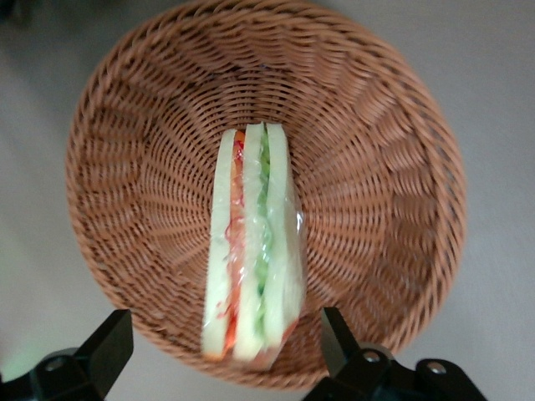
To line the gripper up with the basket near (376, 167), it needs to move 91 mm to the right.
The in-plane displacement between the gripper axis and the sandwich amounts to 2 mm to the right and 21 mm up.
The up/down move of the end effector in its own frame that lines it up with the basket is 66 mm up.
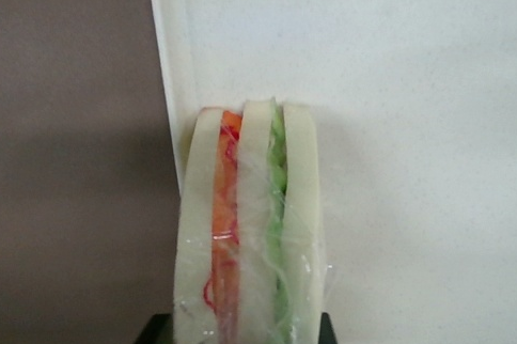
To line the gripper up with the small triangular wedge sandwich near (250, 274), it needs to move 2 mm to the left.
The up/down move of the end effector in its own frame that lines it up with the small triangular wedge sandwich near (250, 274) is 32 mm up.
